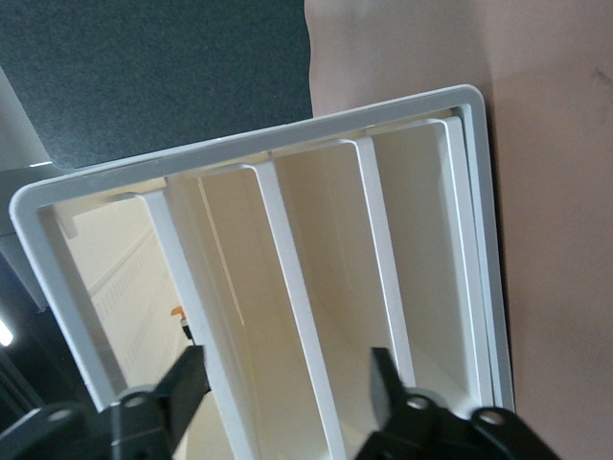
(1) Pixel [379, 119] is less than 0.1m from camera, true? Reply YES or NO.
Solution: NO
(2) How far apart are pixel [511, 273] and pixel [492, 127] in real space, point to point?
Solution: about 10.7cm
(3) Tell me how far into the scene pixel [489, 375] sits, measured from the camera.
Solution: about 30.8cm
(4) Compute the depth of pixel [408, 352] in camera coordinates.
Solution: about 28.4cm
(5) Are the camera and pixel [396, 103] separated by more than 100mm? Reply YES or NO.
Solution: YES
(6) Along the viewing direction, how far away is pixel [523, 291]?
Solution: about 26.7cm
